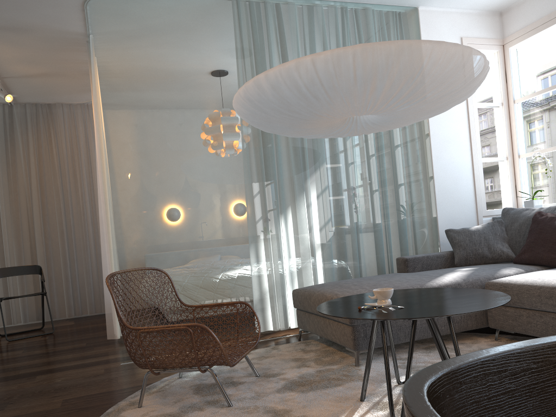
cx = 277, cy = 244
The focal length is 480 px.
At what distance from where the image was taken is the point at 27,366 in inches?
148

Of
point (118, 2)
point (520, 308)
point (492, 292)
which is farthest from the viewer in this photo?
point (118, 2)

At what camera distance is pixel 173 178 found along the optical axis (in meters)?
3.66

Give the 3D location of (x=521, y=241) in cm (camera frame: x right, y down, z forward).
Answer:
(192, -3, 379)

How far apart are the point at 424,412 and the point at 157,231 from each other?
11.1ft

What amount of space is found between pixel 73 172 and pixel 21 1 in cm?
278

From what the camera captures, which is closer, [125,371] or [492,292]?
[492,292]

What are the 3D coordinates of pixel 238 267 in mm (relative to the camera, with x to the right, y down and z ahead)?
(-317, 181, 3809)

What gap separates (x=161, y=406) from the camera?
246 centimetres

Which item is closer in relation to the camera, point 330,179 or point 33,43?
point 330,179

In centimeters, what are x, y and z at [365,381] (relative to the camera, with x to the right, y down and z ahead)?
(40, 64, 223)

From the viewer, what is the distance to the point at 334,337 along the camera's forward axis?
10.2ft

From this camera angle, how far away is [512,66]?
21160 mm

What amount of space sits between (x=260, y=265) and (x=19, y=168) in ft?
12.8

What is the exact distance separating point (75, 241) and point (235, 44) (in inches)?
143

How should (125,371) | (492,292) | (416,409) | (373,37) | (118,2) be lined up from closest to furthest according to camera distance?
(416,409), (492,292), (125,371), (118,2), (373,37)

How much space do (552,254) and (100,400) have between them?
3.08 meters

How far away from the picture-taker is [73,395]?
9.39ft

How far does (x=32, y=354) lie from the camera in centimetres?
420

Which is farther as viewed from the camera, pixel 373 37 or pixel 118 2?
pixel 373 37

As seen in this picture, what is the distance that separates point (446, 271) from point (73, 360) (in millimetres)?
2977

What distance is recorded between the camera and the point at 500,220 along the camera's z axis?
158 inches

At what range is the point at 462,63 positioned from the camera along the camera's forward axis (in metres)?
2.31
